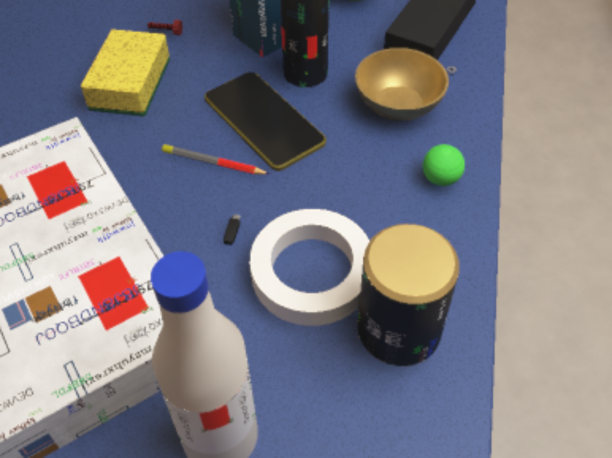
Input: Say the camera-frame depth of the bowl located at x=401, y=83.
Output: 818 millimetres
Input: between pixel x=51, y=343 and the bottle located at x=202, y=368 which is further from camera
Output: pixel x=51, y=343
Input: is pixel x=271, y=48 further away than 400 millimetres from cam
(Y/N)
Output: Y
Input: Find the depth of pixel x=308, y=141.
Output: 760 millimetres
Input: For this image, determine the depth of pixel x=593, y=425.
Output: 1285 millimetres
